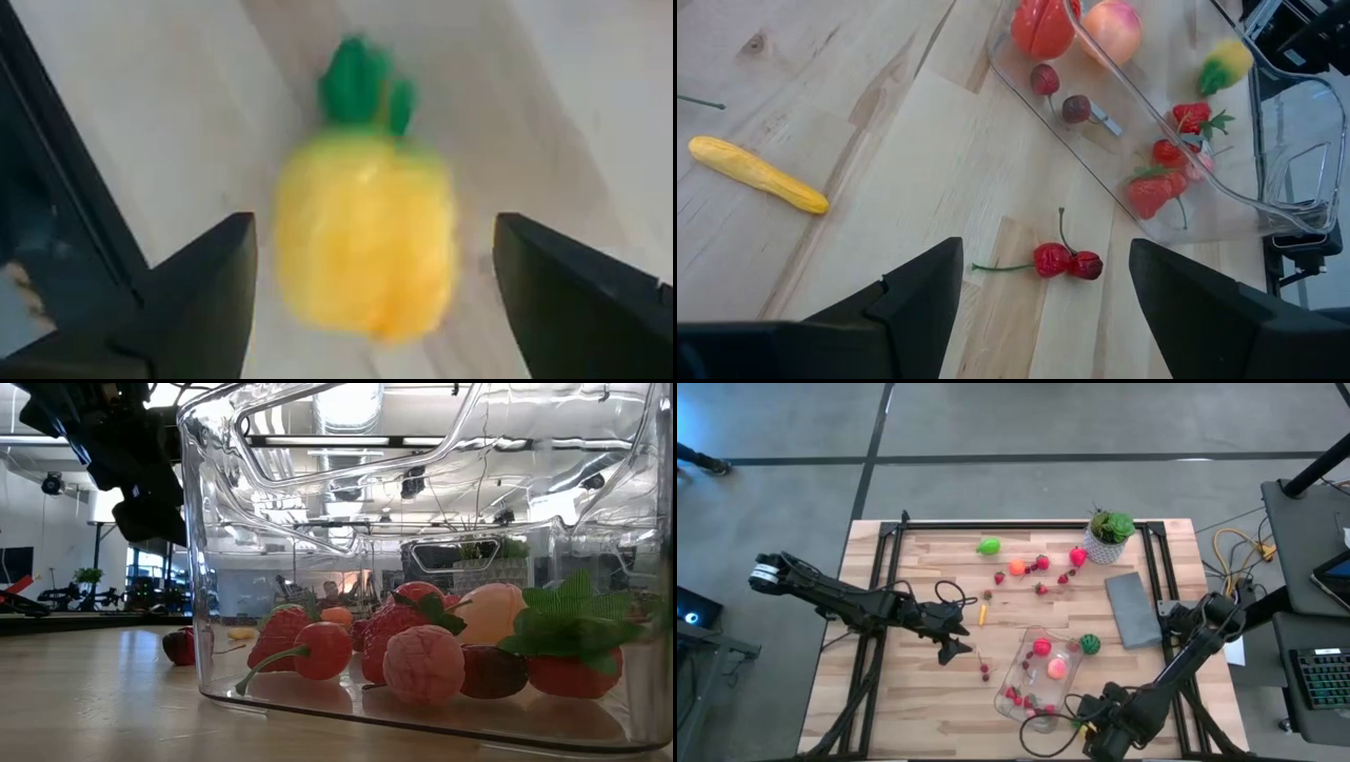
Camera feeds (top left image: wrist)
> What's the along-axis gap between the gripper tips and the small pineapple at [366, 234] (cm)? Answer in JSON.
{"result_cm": 2.3}
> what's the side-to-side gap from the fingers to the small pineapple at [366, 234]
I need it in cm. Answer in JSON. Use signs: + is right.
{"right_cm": -0.4}
